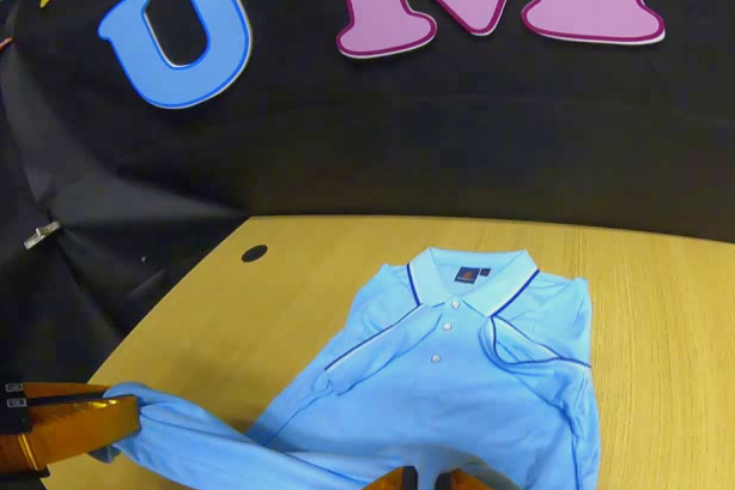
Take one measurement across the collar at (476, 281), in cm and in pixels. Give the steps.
True size ≈ 14.6 cm
Edges: (410, 280), (526, 283)
Apparent size = √((526 − 410)² + (283 − 280)²) = 116 px
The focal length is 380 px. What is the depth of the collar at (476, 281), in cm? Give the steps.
Distance from the camera = focal length × true size ÷ apparent size = 380 × 14.6 ÷ 116 = 47.8 cm
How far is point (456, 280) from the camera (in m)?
0.474
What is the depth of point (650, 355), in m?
0.331
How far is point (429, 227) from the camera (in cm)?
61.5
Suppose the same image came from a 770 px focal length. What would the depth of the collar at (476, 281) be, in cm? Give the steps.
Distance from the camera = focal length × true size ÷ apparent size = 770 × 14.6 ÷ 116 = 96.9 cm
